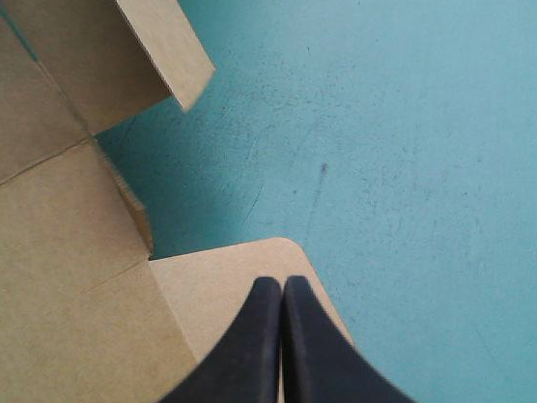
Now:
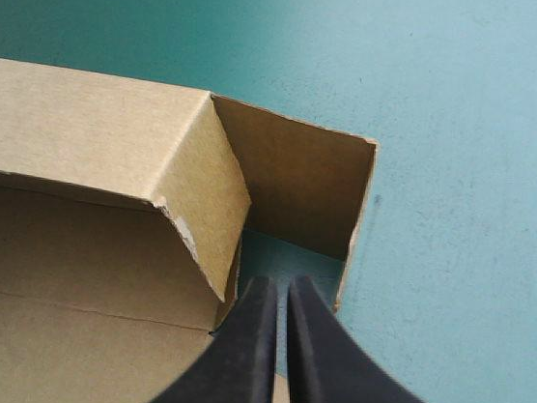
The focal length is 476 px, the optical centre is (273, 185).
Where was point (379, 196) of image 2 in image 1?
[325, 164]
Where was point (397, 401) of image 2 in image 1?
on the gripper
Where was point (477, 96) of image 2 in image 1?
[422, 64]
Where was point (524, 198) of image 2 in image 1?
[464, 163]
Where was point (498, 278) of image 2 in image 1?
[438, 240]
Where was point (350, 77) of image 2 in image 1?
[297, 46]
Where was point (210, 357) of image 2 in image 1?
on the gripper
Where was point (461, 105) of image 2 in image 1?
[406, 74]
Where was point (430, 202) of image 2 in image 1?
[374, 169]
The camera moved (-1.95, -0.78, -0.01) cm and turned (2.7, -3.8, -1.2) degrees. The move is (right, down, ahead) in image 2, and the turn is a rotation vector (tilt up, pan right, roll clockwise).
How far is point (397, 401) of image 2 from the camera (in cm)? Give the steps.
In image 1: it moves with the camera, so can't triangulate
Depth by eye ≈ 6.9 cm
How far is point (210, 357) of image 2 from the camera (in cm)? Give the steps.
In image 1: it moves with the camera, so can't triangulate
Depth by eye ≈ 8.3 cm
